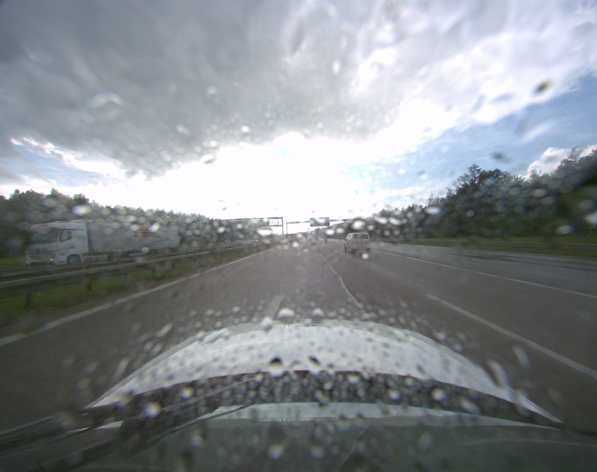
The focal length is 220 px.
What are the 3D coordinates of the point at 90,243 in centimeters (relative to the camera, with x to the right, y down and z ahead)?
(-1881, 77, 1977)

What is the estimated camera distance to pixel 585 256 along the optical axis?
43.7 feet

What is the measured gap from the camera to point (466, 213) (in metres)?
40.8

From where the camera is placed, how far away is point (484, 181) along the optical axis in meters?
41.5

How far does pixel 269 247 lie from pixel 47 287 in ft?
90.6

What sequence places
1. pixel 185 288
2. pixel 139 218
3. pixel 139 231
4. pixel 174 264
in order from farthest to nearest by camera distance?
pixel 139 218
pixel 139 231
pixel 174 264
pixel 185 288

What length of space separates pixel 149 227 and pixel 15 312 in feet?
86.8

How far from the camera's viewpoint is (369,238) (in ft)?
61.4

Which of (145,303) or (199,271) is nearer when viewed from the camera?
(145,303)

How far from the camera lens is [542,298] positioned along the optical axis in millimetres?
5099

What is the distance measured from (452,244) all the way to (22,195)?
71.2 meters

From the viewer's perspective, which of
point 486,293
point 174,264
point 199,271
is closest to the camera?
point 486,293

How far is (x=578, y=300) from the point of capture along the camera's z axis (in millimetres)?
4917

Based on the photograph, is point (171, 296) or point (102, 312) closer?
point (102, 312)

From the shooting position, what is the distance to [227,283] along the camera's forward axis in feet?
24.0

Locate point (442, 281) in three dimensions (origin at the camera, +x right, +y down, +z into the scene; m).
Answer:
(4.33, 1.45, 6.93)

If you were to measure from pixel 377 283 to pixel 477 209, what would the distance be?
4389cm

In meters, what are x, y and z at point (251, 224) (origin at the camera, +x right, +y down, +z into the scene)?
(-16.95, -3.26, 74.01)

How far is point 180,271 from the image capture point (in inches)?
386

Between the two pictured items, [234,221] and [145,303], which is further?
[234,221]

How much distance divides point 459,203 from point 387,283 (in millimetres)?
43994

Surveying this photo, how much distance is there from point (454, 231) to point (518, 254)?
94.9 ft

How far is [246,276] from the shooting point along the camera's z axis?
858 centimetres
